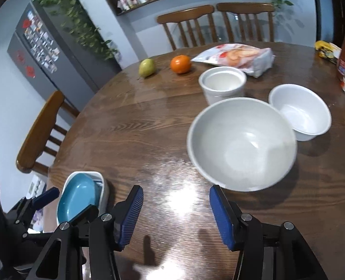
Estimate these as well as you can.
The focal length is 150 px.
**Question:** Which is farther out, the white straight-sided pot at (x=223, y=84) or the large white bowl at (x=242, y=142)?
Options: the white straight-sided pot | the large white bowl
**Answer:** the white straight-sided pot

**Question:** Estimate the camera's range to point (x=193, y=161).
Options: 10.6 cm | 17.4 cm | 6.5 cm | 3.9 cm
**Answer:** 17.4 cm

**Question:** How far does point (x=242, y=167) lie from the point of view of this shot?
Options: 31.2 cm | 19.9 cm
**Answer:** 19.9 cm

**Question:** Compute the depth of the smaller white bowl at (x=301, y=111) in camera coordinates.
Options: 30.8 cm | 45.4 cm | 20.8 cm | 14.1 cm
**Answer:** 20.8 cm

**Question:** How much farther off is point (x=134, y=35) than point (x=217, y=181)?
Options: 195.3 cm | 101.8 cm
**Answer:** 101.8 cm

